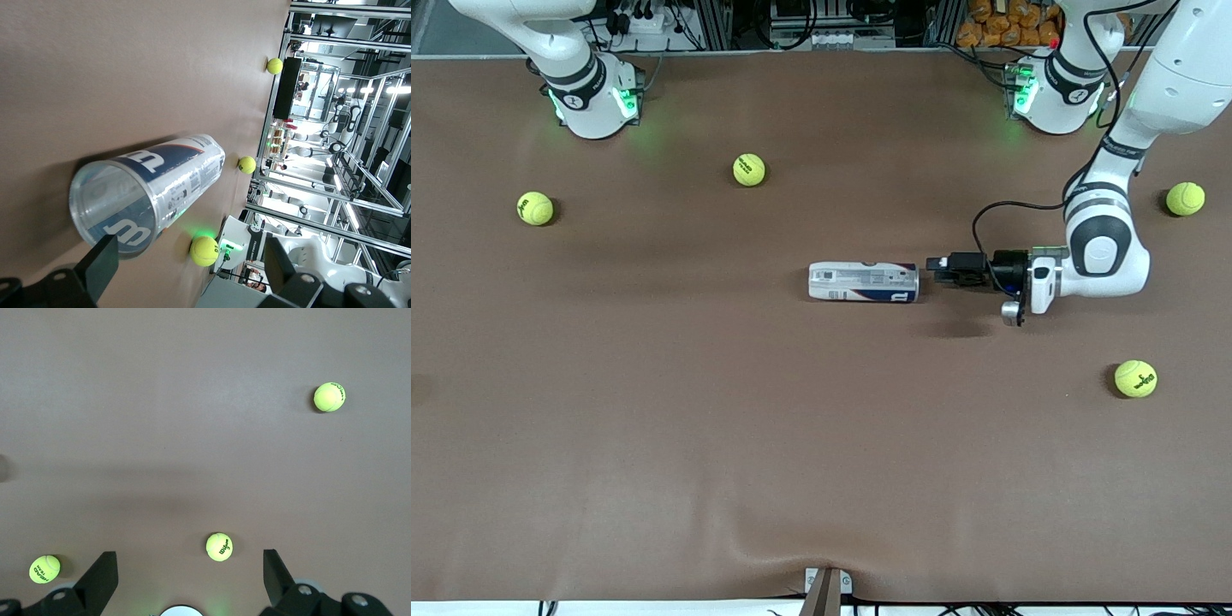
- the can at (148, 192) z-depth (cm): 18.3
- est. distance the can at (148, 192) to the spot at pixel (170, 284) (cm): 37.9
- the spot at pixel (329, 266) z-depth (cm): 80.0
- range to the spot at pixel (41, 262) (cm): 17.6
- the spot at pixel (23, 46) camera range (cm): 13.2
- proximity winner the spot at pixel (147, 273) vs the spot at pixel (170, 284): spot at pixel (147, 273)
- the spot at pixel (74, 280) camera distance (cm): 10.6
- measured depth of the spot at pixel (287, 295) (cm): 9.6
